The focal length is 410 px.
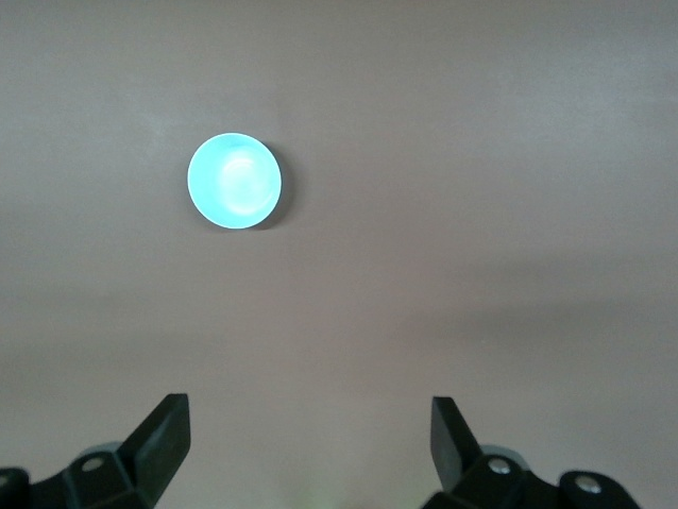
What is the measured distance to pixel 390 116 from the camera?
54.1cm

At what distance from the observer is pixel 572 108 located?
1.746ft

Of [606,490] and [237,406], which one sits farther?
[237,406]

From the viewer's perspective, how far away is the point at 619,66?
521mm

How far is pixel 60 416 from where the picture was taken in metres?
0.637

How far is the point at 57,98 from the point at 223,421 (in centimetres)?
51.4

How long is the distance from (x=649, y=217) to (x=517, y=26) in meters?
0.314

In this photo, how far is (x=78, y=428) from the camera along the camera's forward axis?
0.641m

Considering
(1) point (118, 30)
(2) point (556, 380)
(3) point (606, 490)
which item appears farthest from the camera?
(2) point (556, 380)

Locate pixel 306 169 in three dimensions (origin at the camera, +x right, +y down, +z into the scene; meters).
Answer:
(-0.044, -0.115, 0.557)

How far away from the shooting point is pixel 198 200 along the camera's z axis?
0.536m

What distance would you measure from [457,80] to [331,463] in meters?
0.588

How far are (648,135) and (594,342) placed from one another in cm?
29.3

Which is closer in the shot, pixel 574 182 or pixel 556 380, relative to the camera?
pixel 574 182

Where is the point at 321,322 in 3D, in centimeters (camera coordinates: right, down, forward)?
(-2.5, 9.9, 59.7)

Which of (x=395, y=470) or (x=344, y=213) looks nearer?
(x=344, y=213)

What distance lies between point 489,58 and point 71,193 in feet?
1.946

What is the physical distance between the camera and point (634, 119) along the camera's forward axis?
53.2 cm

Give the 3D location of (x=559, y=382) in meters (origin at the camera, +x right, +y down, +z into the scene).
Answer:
(0.327, 0.189, 0.603)

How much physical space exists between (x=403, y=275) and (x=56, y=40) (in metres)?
0.555

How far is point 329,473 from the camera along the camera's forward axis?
0.643 metres

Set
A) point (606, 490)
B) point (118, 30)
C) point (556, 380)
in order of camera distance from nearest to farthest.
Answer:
1. point (606, 490)
2. point (118, 30)
3. point (556, 380)

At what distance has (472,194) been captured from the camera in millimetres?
557
